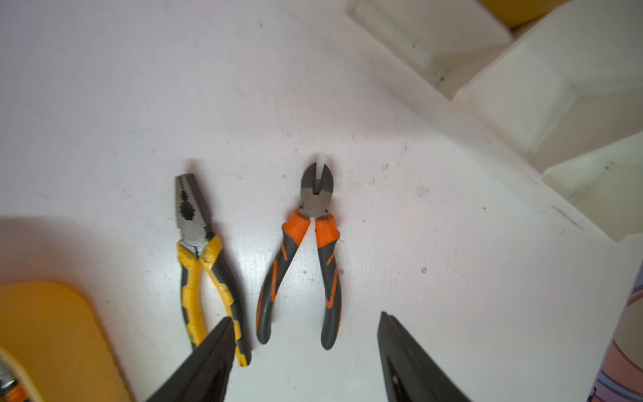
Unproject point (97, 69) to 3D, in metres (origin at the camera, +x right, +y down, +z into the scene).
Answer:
(-0.153, -0.087, 0.161)

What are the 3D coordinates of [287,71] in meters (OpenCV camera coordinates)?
(-0.018, -0.088, 0.165)

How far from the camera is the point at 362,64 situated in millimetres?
163

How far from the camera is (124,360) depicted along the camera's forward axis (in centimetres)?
22.5

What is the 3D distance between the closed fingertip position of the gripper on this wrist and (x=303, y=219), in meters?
0.088

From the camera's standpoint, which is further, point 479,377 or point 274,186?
point 479,377

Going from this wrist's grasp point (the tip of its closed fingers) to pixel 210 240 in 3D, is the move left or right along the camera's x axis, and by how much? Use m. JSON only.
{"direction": "left", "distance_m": 0.083}

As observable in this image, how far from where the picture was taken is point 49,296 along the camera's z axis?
184 millimetres

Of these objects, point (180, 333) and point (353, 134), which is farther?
point (180, 333)

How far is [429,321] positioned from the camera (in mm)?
225

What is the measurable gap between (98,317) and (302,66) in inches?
10.96

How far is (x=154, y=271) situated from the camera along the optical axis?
0.202m

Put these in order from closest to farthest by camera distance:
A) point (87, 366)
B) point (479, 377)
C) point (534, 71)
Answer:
1. point (534, 71)
2. point (87, 366)
3. point (479, 377)

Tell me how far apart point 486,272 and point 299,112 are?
21.9cm

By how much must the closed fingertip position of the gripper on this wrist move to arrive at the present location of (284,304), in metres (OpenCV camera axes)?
(-0.028, 0.041, 0.119)

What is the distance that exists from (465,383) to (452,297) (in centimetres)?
10.9

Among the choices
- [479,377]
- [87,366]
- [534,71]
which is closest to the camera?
[534,71]

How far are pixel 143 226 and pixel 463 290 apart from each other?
297mm

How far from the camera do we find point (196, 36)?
0.516ft

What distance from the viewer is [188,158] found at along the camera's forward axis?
0.178 meters

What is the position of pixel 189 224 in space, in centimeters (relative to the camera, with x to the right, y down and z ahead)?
(-9.6, 1.8, 17.6)

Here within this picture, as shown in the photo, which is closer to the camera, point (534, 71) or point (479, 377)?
point (534, 71)

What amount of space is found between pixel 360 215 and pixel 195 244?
0.452 ft

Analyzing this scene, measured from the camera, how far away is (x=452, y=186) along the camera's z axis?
0.191 metres

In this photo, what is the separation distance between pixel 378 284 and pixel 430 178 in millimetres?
101

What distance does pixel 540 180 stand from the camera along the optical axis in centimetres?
15.0

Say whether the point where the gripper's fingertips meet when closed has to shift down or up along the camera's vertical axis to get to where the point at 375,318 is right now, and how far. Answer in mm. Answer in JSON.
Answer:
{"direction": "down", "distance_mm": 57}
